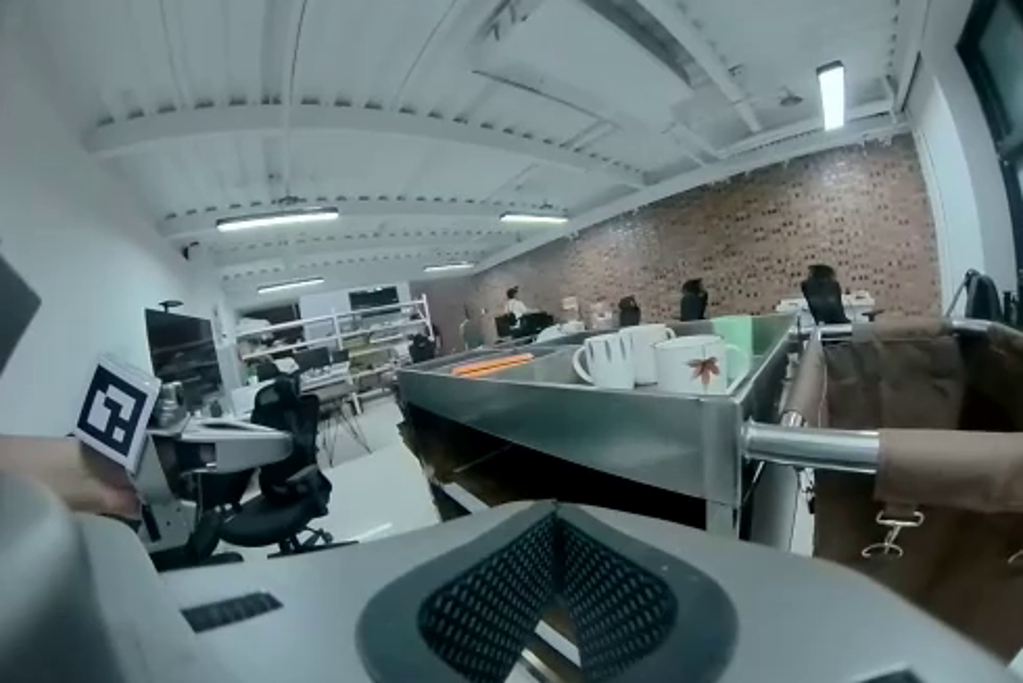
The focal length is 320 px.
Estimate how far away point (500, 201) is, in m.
4.49
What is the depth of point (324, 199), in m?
2.97
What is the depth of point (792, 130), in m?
2.58
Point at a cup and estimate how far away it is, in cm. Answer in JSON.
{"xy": [606, 351], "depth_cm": 50.2}
